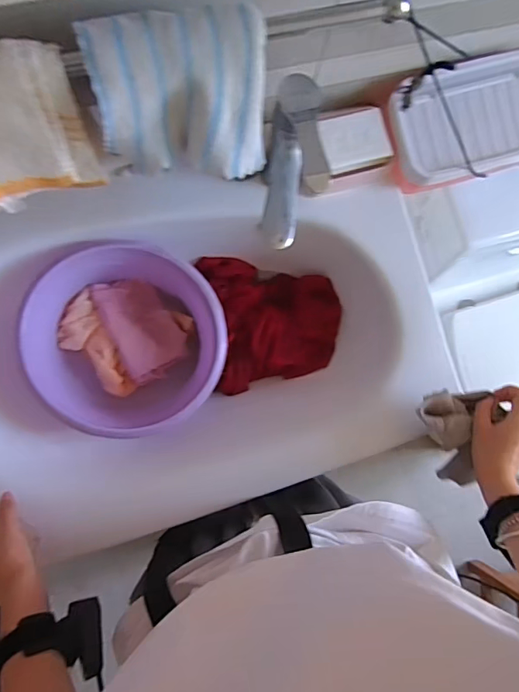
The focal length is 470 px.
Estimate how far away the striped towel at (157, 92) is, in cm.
39.9
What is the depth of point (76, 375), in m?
0.589
